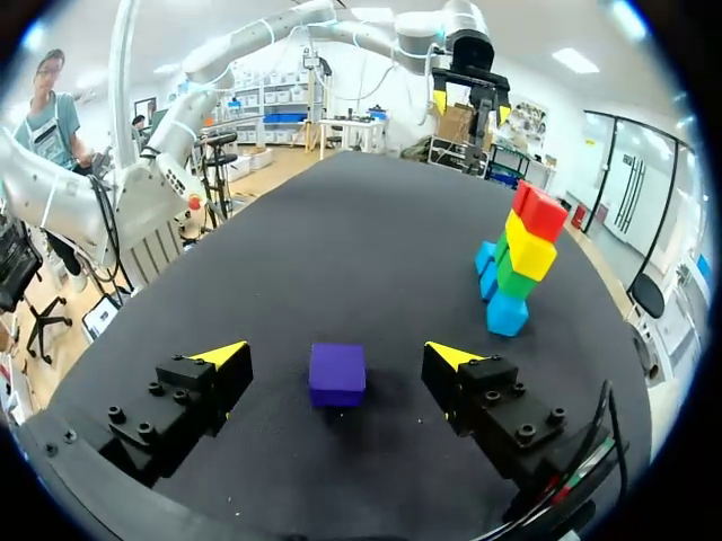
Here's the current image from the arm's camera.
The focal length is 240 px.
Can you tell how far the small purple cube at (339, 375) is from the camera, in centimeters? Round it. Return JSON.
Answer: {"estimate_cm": 12}
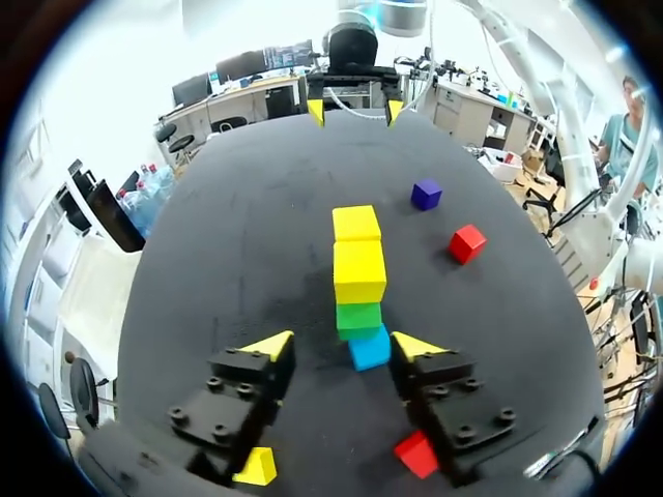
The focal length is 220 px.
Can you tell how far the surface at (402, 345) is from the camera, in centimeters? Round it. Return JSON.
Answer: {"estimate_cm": 9}
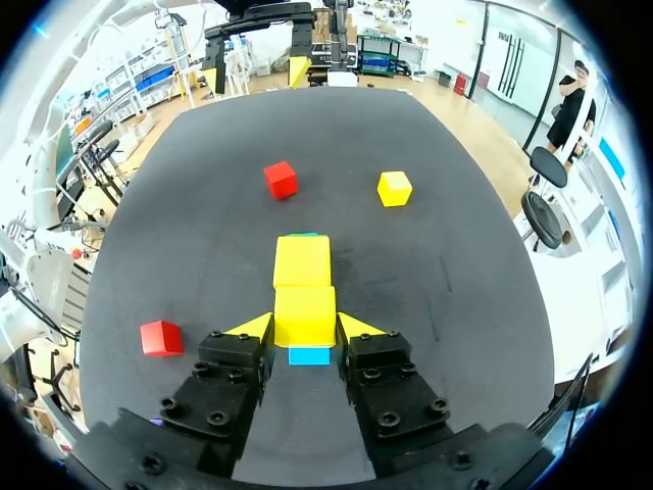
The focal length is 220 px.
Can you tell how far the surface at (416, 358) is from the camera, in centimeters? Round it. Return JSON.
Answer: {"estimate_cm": 16}
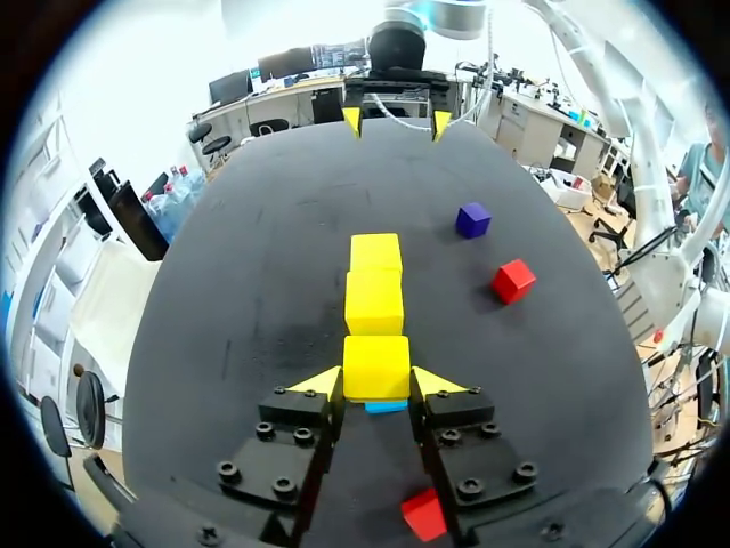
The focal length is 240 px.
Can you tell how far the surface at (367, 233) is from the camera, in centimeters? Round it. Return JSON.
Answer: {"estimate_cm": 29}
